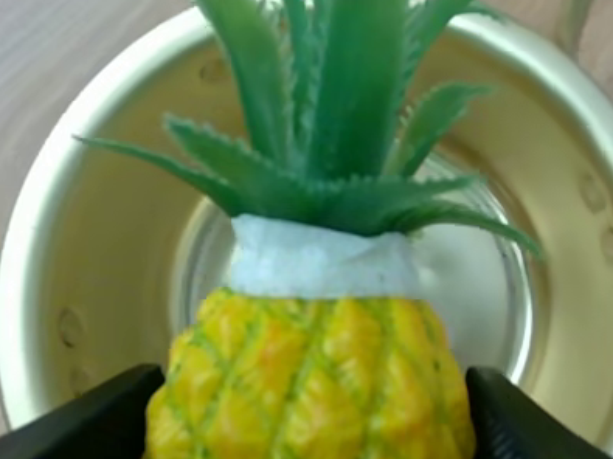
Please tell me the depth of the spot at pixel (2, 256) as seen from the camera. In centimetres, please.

Approximately 15.4 centimetres

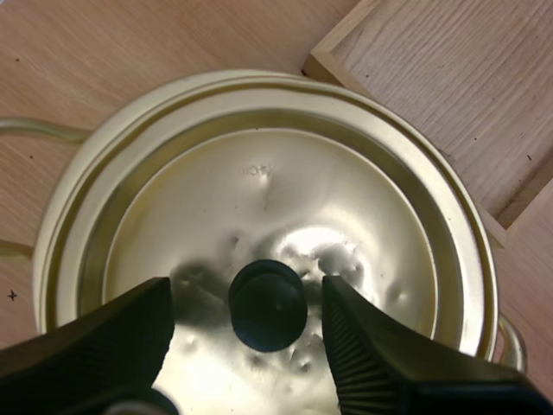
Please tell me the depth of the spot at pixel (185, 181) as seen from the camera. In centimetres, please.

Approximately 13.2 centimetres

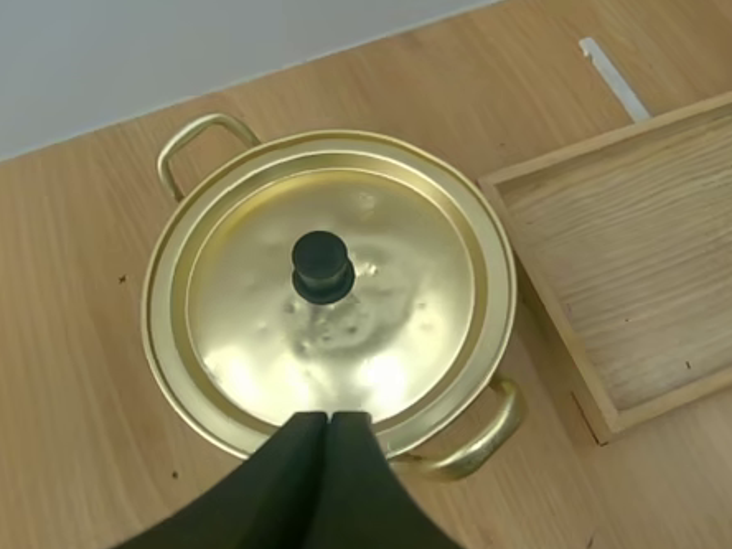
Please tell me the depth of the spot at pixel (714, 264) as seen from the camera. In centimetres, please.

Approximately 35.3 centimetres

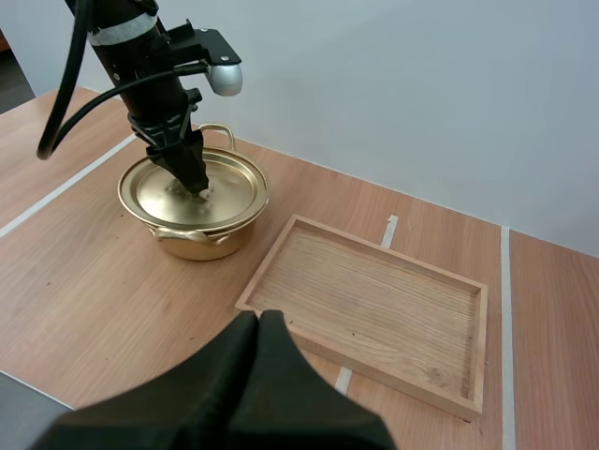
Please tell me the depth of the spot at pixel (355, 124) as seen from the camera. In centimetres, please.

Approximately 53.1 centimetres

